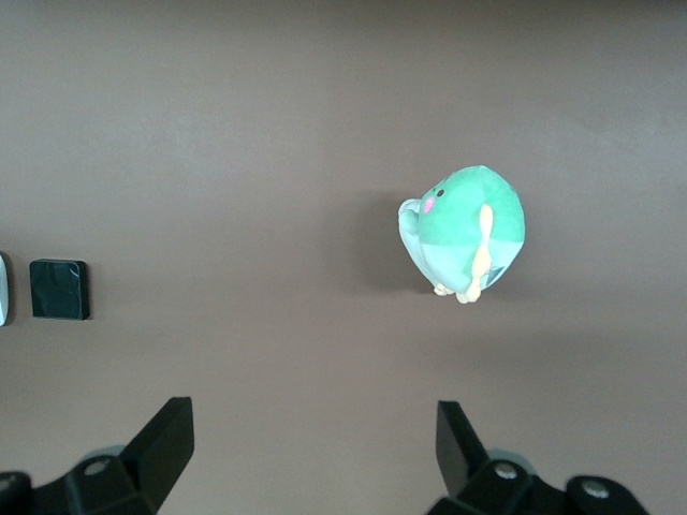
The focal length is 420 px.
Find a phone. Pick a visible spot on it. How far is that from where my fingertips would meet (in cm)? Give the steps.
Where the fingertips would meet: at (318, 410), depth ≈ 16.4 cm
Phone: at (59, 291), depth ≈ 57.7 cm
Forward = object depth - fingertip depth = 57.7 - 16.4 = 41.3 cm
Right of the fingertips ≈ -39.1 cm
Down from the fingertips ≈ -1.5 cm
Total distance = √(forward² + right² + down²) = √(41.3² + (-39.1)² + (-1.5)²) = 56.9 cm
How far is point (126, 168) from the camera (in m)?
0.562
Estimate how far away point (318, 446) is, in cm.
60.9
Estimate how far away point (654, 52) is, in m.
0.514
